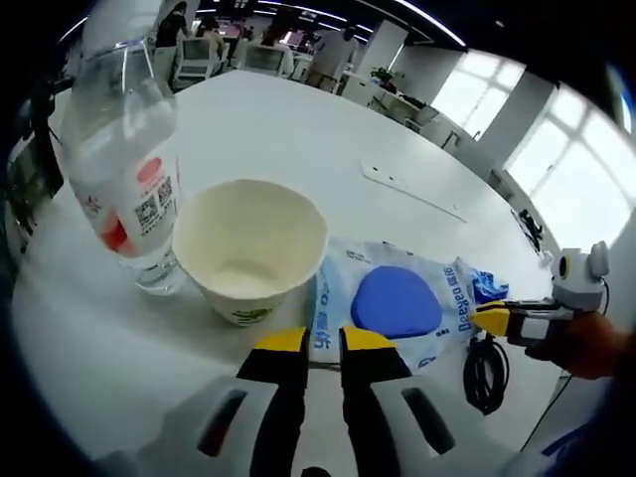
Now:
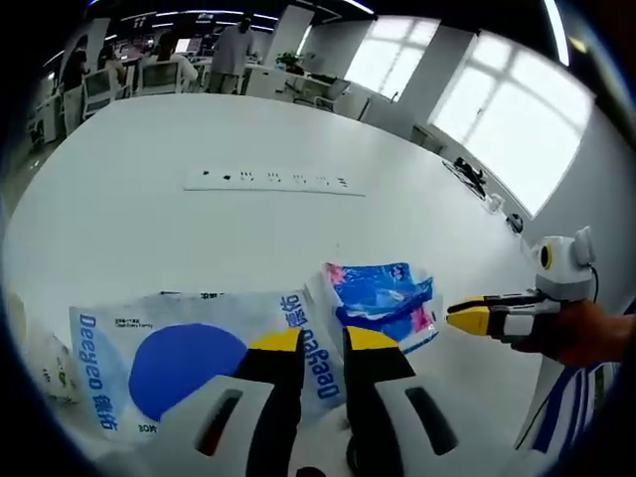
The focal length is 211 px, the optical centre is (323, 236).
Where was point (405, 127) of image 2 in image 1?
[484, 169]
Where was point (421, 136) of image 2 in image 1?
[496, 181]
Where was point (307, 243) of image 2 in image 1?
[444, 243]
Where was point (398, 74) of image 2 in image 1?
[482, 113]
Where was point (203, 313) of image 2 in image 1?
[406, 264]
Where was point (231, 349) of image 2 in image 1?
[423, 290]
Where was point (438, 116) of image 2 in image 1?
[513, 164]
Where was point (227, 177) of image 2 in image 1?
[391, 178]
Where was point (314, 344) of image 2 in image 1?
[461, 298]
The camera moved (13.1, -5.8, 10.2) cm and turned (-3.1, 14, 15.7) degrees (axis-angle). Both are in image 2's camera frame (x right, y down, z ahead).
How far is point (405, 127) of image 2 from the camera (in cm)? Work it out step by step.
In image 1: (484, 169)
Lens distortion: too large to triangulate
Depth ≈ 139.8 cm
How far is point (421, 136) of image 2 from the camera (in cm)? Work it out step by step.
In image 1: (496, 181)
Lens distortion: too large to triangulate
Depth ≈ 180.9 cm
